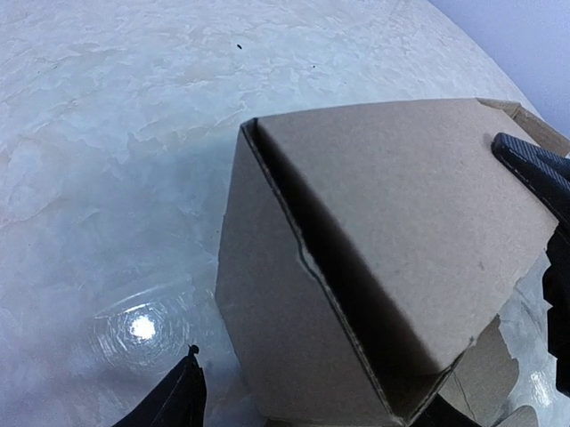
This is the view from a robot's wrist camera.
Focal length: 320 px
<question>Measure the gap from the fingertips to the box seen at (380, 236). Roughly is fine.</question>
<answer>Looks like 7 centimetres.</answer>
